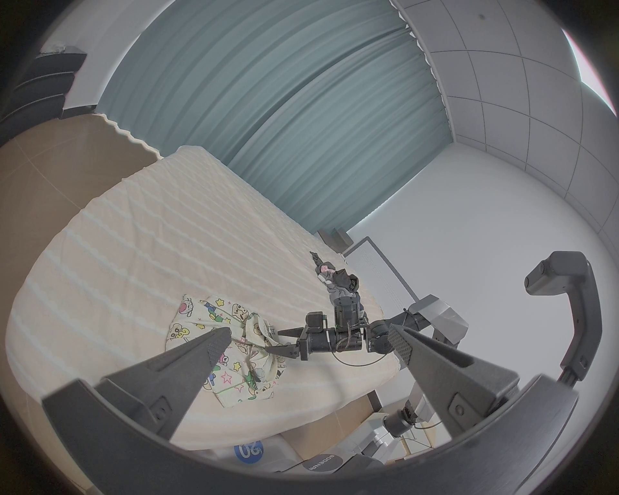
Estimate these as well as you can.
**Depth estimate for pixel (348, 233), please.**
2.38 metres

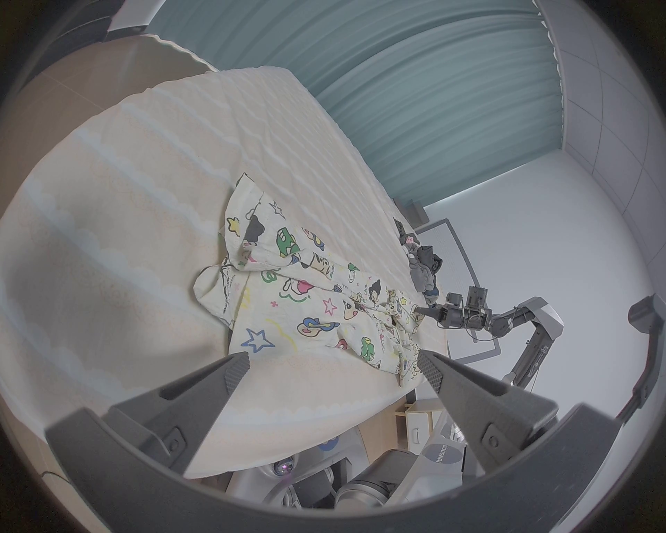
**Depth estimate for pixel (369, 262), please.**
0.49 metres

